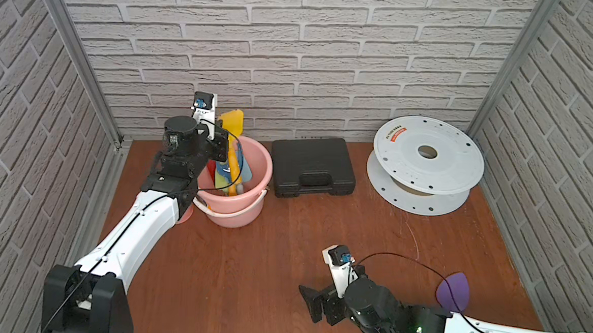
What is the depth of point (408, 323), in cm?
58.9
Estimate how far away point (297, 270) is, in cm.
93.9
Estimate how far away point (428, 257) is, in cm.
96.4
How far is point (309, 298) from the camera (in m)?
0.688
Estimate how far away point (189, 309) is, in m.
0.882
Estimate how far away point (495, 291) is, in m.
0.912
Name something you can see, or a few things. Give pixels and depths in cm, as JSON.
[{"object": "white empty filament spool", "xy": [427, 166], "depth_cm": 103.8}, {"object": "black plastic tool case", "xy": [325, 165], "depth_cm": 109.9}]
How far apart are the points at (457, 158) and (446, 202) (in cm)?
13.1
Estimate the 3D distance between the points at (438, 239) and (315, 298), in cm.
48.6
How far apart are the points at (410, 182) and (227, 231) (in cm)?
51.4
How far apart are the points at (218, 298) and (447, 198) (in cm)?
70.8
